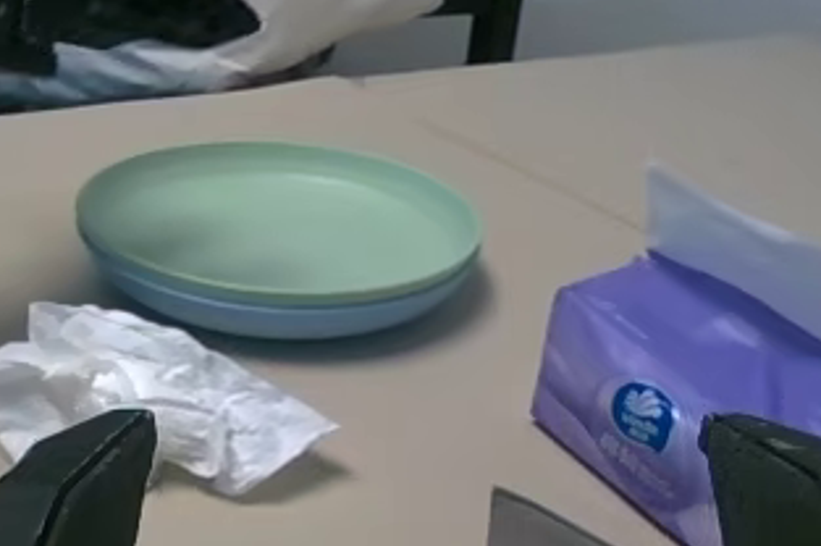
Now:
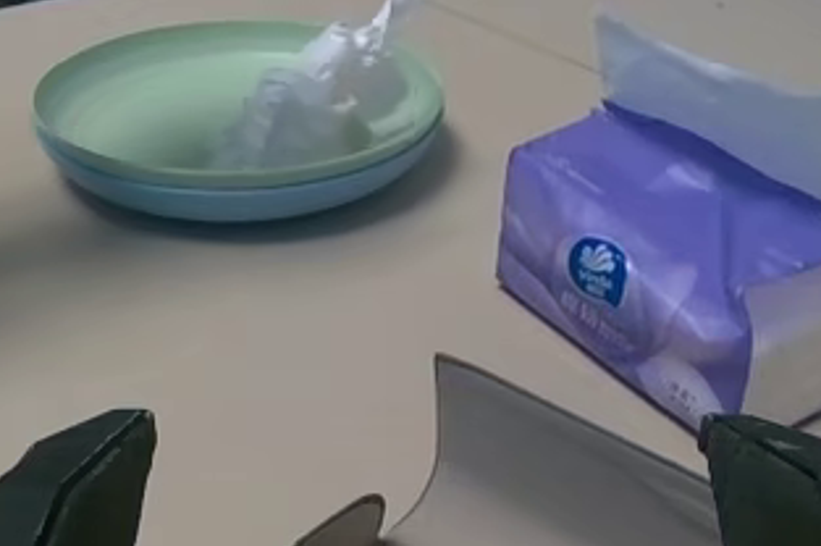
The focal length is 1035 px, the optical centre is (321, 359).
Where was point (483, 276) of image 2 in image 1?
[518, 414]
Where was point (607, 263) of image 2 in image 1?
[653, 409]
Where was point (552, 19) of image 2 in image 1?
[577, 167]
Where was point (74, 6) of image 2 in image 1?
[114, 116]
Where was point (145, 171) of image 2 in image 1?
[190, 282]
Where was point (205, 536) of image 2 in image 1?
out of view
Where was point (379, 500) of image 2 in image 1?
out of view
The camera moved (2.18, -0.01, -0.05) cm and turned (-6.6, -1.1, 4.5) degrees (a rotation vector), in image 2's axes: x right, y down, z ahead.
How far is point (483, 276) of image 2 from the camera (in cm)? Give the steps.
Match in image 1: (518, 414)
Lens distortion: small
With the camera's turn undone = (518, 414) rotated by (6.6, 1.1, -4.5) degrees = (538, 278)
Parallax in x = 538 − 483 = 55 px
Pixels from centre = 538 − 321 = 217 px
Depth = (focal length × move right − pixels from centre × move ahead) ÷ parallax = (1035 × 2.18 − 217 × (-0.05)) ÷ 55 = (2256.3 − (-10.85)) ÷ 55 = 2267.15 ÷ 55 = 41.2 cm
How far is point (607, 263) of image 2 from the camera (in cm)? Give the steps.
Match in image 1: (653, 409)
Lens distortion: small
With the camera's turn undone = (653, 409) rotated by (6.6, 1.1, -4.5) degrees = (674, 262)
Parallax in x = 674 − 607 = 67 px
Pixels from centre = 674 − 321 = 353 px
Depth = (focal length × move right − pixels from centre × move ahead) ÷ parallax = (1035 × 2.18 − 353 × (-0.05)) ÷ 67 = (2256.3 − (-17.65)) ÷ 67 = 2273.95 ÷ 67 = 33.9 cm
